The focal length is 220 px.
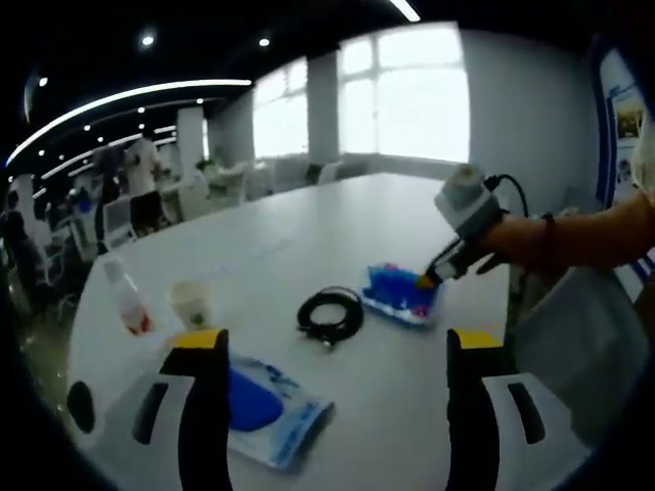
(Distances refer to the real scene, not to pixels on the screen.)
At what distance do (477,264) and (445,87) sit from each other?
2237 millimetres

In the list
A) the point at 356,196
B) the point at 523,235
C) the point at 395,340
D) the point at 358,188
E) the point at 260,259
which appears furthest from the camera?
the point at 358,188

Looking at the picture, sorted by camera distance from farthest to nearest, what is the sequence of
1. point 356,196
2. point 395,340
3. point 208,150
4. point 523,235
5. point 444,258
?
point 208,150
point 356,196
point 395,340
point 444,258
point 523,235

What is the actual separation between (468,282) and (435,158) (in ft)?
7.000

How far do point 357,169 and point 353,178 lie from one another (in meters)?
1.081

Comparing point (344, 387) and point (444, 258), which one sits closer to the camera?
point (344, 387)

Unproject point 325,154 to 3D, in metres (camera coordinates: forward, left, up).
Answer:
(3.006, 0.159, 1.235)

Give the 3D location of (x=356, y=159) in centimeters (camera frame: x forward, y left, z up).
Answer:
(274.6, -26.2, 107.0)

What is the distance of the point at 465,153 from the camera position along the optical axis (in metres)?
1.862

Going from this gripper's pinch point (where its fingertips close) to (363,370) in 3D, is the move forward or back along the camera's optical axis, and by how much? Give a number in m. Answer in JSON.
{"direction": "forward", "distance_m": 0.119}

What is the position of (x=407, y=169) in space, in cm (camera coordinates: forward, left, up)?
(235.6, -82.8, 82.2)

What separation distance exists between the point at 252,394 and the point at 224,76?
5160 millimetres

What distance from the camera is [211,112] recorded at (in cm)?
487.4

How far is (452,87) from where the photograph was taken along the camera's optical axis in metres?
1.633

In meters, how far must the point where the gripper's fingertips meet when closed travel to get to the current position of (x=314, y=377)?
0.168

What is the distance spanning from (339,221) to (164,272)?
1.940 feet

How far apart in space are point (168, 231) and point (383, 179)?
1.507m

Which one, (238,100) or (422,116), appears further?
(238,100)

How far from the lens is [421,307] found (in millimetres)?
306

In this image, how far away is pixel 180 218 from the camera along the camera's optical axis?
248.5 cm

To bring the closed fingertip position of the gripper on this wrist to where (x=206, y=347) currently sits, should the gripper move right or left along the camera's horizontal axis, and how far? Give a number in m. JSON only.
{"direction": "left", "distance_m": 0.055}

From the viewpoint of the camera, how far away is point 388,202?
3.292 feet

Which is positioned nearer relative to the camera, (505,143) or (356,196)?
(356,196)

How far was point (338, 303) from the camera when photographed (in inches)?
14.56

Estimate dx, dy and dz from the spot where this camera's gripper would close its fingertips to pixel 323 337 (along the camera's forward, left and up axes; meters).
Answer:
(0.165, 0.016, -0.089)

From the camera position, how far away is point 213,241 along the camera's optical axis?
2.056 feet

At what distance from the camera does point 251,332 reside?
0.991ft
